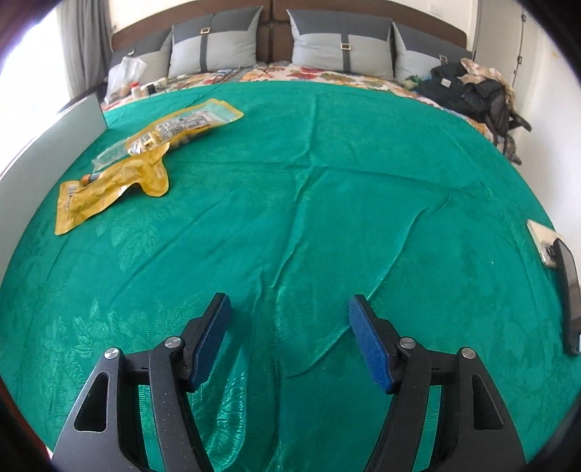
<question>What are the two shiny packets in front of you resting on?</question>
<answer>They are resting on the green tablecloth.</answer>
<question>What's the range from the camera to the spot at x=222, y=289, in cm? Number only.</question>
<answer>13</answer>
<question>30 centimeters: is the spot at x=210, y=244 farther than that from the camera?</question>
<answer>No</answer>
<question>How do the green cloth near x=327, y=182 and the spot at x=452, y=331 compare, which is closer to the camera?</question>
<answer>spot at x=452, y=331</answer>
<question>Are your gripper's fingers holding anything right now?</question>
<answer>No, they're empty.</answer>
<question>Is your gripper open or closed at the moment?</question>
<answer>Your gripper is open, with a wide gap between its fingers.</answer>
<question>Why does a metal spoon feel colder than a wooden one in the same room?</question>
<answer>Metal conducts heat away from your hand faster than wood does.</answer>
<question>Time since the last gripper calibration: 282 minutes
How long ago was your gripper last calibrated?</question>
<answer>It was last calibrated 282 minutes ago.</answer>
